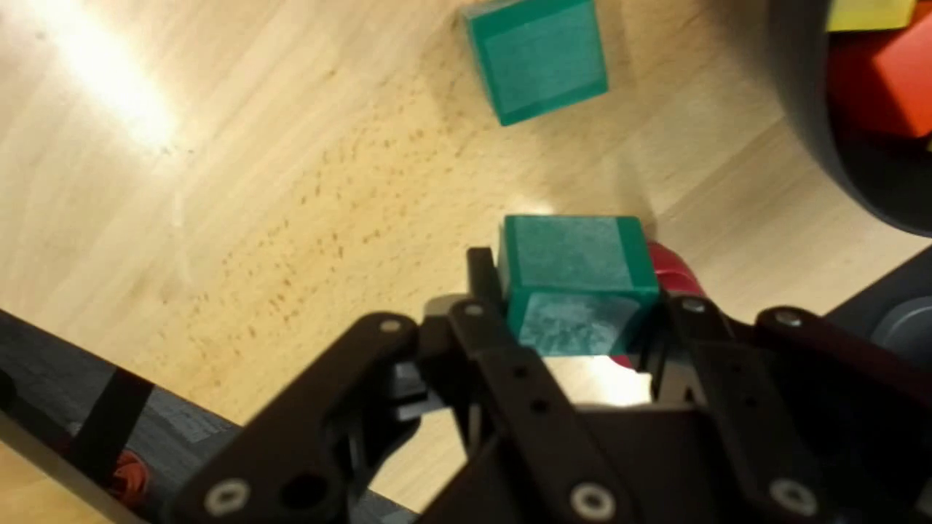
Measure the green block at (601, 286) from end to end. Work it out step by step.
Actual size: about 3.8 cm
Edges: (502, 286), (658, 286)
Apparent size = 658 - 502 = 156 px
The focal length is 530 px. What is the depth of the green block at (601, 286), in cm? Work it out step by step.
Depth = focal length * actual size / apparent size = 530 * 3.8 / 156 = 12.9 cm
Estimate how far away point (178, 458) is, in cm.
153.9
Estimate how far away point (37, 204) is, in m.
0.209
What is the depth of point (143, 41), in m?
0.184
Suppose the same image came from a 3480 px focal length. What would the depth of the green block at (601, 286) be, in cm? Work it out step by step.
Depth = focal length * actual size / apparent size = 3480 * 3.8 / 156 = 84.8 cm
